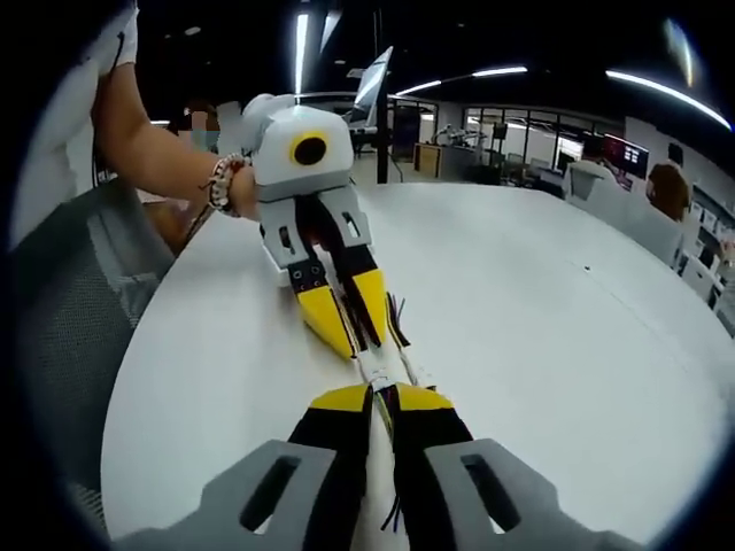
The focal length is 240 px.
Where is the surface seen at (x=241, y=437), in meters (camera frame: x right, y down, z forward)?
(-0.079, 0.093, 0.102)

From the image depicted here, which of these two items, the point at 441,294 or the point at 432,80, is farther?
the point at 432,80

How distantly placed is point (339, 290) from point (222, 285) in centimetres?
13.6

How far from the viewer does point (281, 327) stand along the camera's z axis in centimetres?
18.2

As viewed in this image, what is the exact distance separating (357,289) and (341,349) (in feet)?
0.131

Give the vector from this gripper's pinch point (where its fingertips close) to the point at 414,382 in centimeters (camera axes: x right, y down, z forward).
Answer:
(1.2, 1.1, 1.4)

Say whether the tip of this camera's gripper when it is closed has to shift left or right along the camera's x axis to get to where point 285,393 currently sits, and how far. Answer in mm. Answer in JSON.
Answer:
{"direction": "left", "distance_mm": 69}

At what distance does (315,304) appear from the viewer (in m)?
0.146

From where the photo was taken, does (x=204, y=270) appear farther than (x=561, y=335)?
Yes

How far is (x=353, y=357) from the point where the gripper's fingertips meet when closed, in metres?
0.032

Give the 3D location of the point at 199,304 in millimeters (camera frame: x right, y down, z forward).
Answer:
(-181, 27, 197)

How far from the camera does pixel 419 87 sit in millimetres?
4894

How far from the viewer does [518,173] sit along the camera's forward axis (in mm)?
4360

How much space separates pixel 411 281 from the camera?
0.238 metres

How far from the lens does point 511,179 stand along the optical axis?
448.7cm

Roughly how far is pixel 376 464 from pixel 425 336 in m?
0.101

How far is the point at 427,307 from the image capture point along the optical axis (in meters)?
0.207

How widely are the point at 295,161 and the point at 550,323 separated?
254 mm

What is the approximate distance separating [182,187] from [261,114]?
0.513 feet

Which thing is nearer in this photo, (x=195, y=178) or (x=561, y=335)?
(x=561, y=335)

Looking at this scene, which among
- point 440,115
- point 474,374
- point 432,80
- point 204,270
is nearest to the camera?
point 474,374

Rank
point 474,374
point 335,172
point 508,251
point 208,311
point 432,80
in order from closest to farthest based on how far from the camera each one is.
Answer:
1. point 474,374
2. point 335,172
3. point 208,311
4. point 508,251
5. point 432,80

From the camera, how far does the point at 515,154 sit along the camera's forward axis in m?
4.653

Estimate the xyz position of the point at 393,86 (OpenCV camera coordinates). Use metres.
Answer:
(0.446, -5.165, 5.010)

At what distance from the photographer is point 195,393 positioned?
11.9cm

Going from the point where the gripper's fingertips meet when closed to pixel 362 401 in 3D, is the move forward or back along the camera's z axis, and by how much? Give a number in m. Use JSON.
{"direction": "back", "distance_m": 0.035}

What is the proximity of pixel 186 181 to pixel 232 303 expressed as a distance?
15.4 cm
